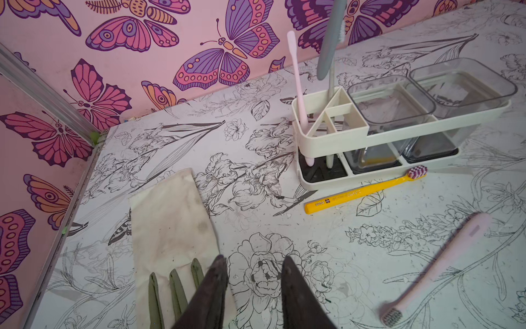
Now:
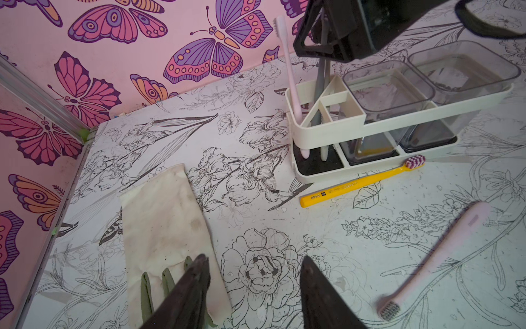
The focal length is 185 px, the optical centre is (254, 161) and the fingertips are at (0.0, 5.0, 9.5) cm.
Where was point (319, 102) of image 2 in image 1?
[324, 113]
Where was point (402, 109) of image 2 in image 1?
[404, 122]
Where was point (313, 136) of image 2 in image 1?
[318, 145]
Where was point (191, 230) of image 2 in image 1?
[198, 233]
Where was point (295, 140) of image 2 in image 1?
[301, 149]
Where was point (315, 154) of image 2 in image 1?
[320, 162]
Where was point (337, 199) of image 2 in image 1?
[340, 206]
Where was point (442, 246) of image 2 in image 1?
[444, 255]
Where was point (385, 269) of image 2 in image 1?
[387, 276]
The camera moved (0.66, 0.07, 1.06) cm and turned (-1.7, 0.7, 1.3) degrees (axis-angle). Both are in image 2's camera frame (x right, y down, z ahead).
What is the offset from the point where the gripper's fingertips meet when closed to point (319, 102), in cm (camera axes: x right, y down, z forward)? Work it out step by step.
In image 1: (324, 113)
Lens distortion: small
With the camera's turn undone = (324, 113) rotated by (1.7, -0.7, -1.3) degrees = (321, 106)
Disparity in y = 106 - 102 = 4 px, too small to triangulate
Depth ≈ 21.8 cm
Right of the camera ≈ 7.7 cm
Down from the camera ≈ -6.4 cm
Offset = (right, down, depth) - fingertips = (7.7, -6.4, 21.8) - (0.0, 5.0, 9.5) = (7.7, -11.4, 12.3) cm
If I closed now, would that point be between the fingertips? no
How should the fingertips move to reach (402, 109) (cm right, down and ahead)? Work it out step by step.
In image 1: (404, 122)
Lens distortion: small
With the camera's turn undone = (404, 122) rotated by (1.7, -0.7, -1.3) degrees = (400, 113)
Disparity in y = 113 - 109 = 4 px, too small to triangulate
Depth ≈ 19.9 cm
Right of the camera ≈ 16.0 cm
Down from the camera ≈ -5.2 cm
Offset = (right, down, depth) - fingertips = (16.0, -5.2, 19.9) - (0.0, 5.0, 9.5) = (16.0, -10.2, 10.4) cm
If I closed now, would that point be between the fingertips? no
